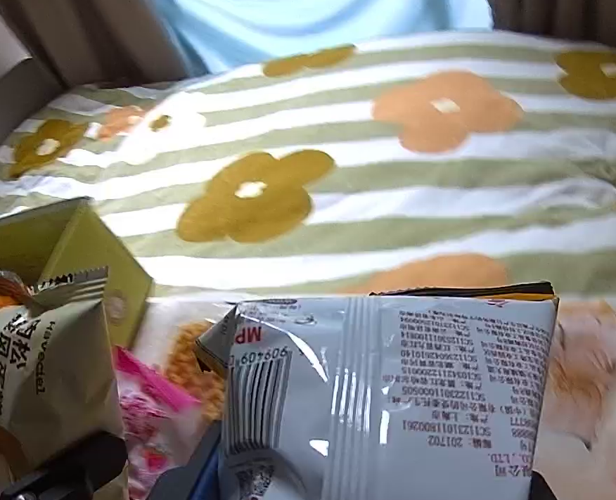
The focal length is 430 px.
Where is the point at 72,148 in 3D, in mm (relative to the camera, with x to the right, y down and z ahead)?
(-716, -331, 1156)

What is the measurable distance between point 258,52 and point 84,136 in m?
0.643

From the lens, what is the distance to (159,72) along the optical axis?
4.811ft

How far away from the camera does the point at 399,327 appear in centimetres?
9.5

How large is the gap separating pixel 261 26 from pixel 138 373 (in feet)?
4.477

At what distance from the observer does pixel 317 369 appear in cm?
8.8

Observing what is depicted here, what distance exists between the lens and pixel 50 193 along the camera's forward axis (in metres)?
1.022

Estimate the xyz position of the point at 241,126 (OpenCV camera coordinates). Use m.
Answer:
(-0.152, -0.283, 0.949)

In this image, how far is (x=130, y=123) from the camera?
1.196 meters

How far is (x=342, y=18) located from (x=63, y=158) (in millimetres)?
951

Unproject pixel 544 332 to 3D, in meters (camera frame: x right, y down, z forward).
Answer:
(0.058, 0.019, 0.094)

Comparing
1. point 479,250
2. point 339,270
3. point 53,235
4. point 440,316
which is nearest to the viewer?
point 440,316

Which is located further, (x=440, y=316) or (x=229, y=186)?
(x=229, y=186)

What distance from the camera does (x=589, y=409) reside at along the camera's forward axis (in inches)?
8.44

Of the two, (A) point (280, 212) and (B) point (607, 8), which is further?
(B) point (607, 8)

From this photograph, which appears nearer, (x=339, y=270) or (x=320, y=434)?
(x=320, y=434)

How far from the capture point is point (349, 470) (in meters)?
0.073

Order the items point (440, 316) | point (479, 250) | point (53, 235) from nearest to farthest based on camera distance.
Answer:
point (440, 316), point (53, 235), point (479, 250)

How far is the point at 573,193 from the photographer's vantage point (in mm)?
555

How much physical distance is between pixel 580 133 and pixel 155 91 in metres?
1.277

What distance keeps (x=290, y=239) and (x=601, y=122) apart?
593mm

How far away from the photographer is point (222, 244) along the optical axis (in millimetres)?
704

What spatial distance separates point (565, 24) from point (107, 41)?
4.938ft
